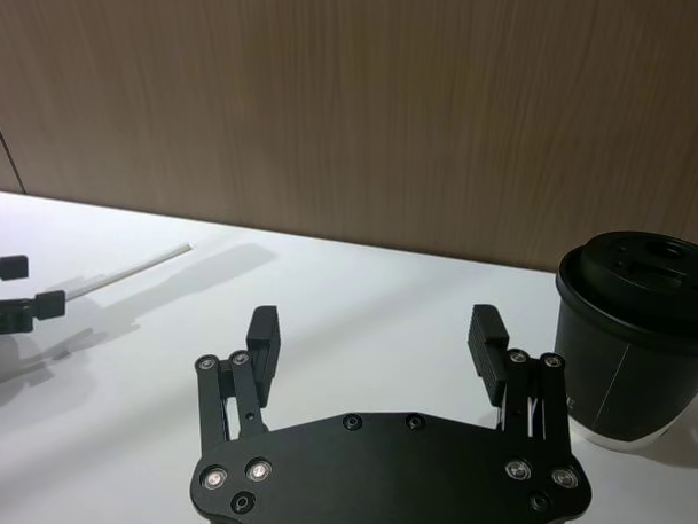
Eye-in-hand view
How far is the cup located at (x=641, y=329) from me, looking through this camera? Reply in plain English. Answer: Measured from the camera, the cup located at (x=641, y=329) is 200 mm away.
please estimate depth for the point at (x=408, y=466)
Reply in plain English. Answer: The distance from the camera to the point at (x=408, y=466) is 110 mm.
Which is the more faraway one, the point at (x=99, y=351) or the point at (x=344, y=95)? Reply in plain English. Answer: When the point at (x=99, y=351) and the point at (x=344, y=95) are compared by camera distance, the farther is the point at (x=344, y=95).
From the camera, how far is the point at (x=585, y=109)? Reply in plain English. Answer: The camera sees the point at (x=585, y=109) at a depth of 337 mm.
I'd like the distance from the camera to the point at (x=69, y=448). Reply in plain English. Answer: From the viewpoint of this photo, the point at (x=69, y=448) is 270 mm away.
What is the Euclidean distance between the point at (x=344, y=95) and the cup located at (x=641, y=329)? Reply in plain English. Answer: The real-world distance between the point at (x=344, y=95) and the cup located at (x=641, y=329) is approximately 292 mm.
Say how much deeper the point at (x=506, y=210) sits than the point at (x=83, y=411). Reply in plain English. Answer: Measured from the camera, the point at (x=506, y=210) sits behind the point at (x=83, y=411) by 103 mm.
